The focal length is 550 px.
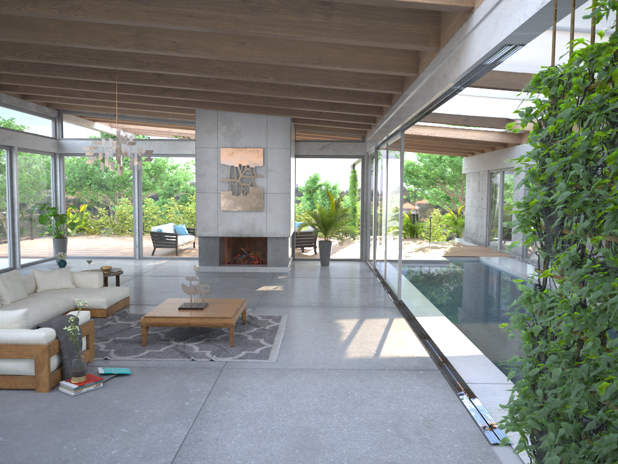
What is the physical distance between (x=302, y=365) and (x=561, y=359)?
11.3 feet

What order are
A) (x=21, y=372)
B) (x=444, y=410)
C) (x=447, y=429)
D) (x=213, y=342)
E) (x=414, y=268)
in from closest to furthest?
1. (x=447, y=429)
2. (x=444, y=410)
3. (x=21, y=372)
4. (x=213, y=342)
5. (x=414, y=268)

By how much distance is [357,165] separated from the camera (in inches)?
550

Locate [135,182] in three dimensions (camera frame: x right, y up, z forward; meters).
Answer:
(-4.40, 1.25, 14.03)

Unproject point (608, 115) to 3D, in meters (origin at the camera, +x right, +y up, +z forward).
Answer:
(1.16, 0.45, 2.13)

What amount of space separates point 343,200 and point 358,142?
152cm

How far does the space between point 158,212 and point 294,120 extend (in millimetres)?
4455

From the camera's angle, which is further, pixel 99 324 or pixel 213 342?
pixel 99 324

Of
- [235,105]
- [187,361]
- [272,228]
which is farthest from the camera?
[272,228]

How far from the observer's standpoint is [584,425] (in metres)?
2.32

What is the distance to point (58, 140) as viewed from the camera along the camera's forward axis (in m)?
14.0

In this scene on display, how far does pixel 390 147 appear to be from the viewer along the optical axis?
10.1m

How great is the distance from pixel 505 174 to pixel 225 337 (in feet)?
40.2

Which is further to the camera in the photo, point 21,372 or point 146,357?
point 146,357

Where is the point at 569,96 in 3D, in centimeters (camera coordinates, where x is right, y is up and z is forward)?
(118, 61, 249)

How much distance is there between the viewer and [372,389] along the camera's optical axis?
4917 millimetres

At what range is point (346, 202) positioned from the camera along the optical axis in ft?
46.0

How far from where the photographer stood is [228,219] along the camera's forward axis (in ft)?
39.2

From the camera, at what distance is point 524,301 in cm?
285

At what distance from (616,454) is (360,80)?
634cm

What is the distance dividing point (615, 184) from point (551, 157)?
65 cm

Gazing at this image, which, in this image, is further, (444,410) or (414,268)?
(414,268)

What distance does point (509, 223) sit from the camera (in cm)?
283
